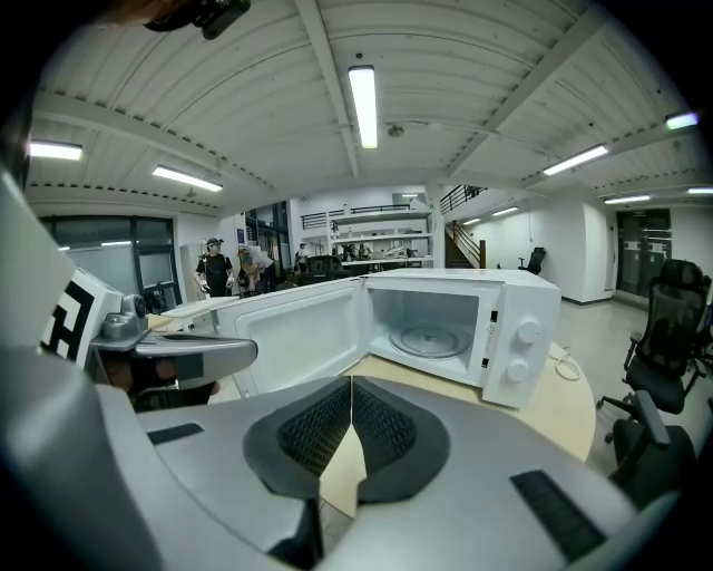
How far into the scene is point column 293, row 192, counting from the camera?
About 3.26 metres from the camera.
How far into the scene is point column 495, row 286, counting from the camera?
About 0.25 metres from the camera.
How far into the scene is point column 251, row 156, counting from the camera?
About 1.96 metres from the camera.
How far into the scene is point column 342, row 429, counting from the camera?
About 0.09 metres from the camera.
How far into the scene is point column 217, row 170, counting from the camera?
About 1.80 metres from the camera.
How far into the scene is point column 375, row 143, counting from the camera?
About 1.68 metres from the camera.
